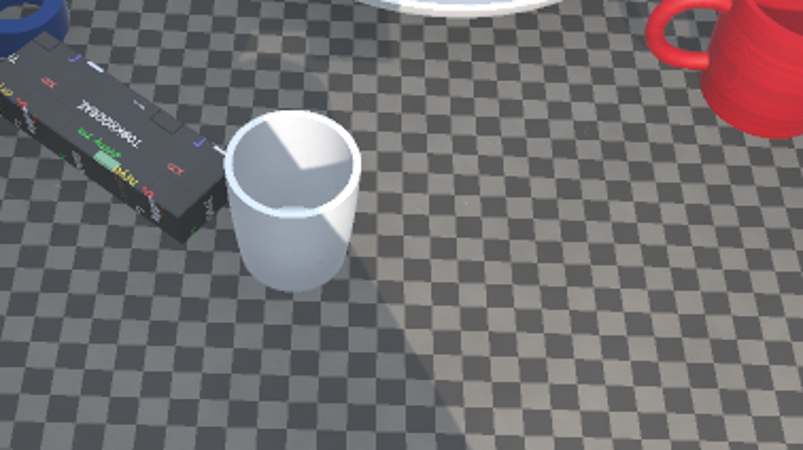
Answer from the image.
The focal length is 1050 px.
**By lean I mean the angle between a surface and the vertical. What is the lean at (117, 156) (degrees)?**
89°.

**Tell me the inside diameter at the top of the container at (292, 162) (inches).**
2.1 inches.

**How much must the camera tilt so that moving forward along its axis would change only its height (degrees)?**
35°.

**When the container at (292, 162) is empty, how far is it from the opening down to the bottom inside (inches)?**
2.5 inches.

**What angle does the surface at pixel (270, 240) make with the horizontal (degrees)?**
87°.

